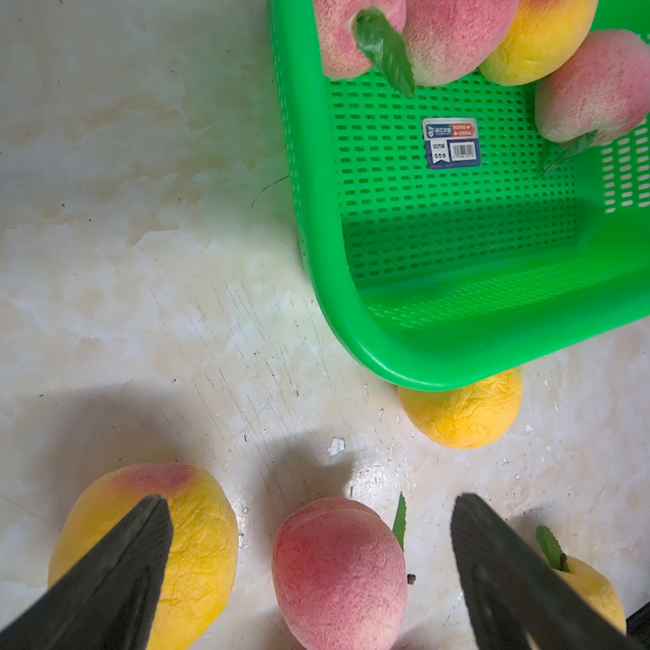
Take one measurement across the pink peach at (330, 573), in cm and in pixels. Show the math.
Real span ≈ 7.1 cm
Opposite edges: (272, 573), (406, 573)
Apparent span = 406 − 272 = 134 px
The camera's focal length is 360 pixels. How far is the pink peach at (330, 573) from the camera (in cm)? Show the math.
Distance = focal length × real span / apparent span = 360 × 7.1 / 134 = 19.1 cm
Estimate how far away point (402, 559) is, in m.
0.197
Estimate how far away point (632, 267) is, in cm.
29.0
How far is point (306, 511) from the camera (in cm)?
21.4
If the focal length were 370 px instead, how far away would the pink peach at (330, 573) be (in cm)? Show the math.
Distance = focal length × real span / apparent span = 370 × 7.1 / 134 = 19.6 cm
